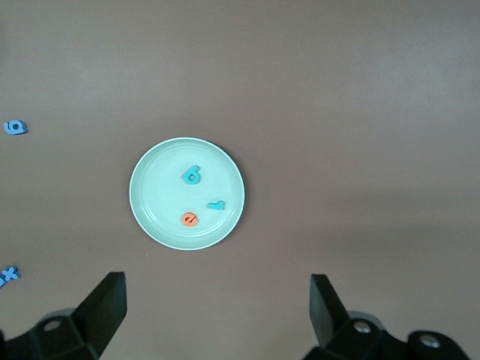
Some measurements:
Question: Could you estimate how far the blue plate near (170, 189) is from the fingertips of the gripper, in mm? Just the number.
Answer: 410

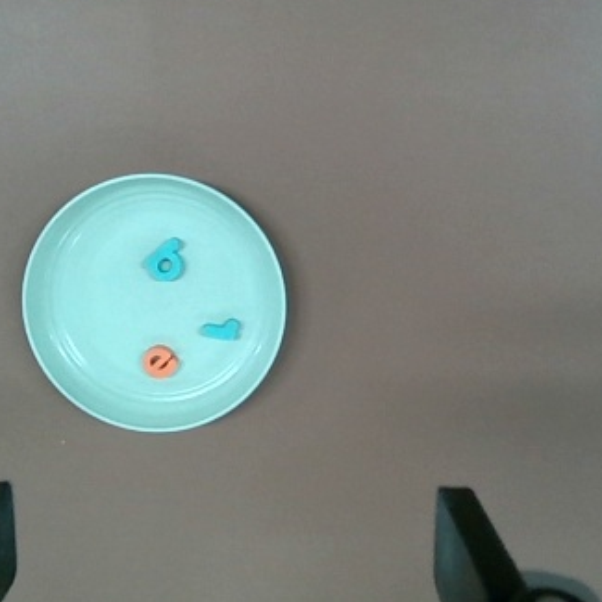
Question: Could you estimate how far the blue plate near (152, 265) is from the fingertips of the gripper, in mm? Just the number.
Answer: 396

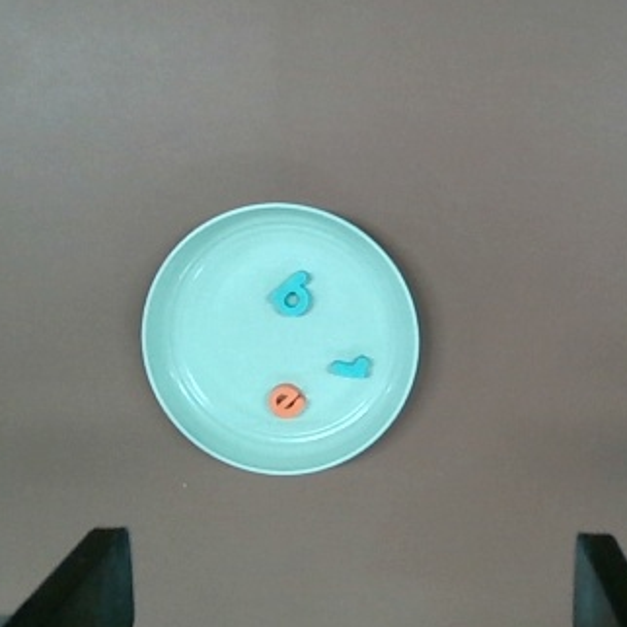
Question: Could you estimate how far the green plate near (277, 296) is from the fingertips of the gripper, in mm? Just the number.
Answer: 397

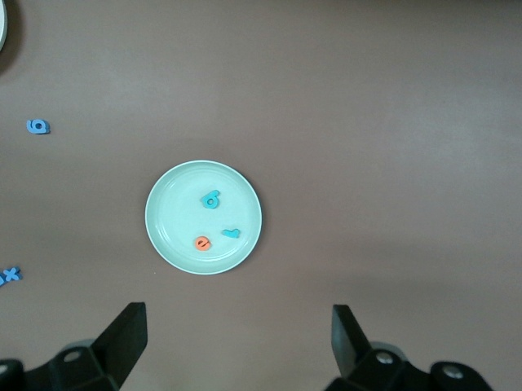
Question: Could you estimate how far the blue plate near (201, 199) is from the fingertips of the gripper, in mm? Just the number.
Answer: 400

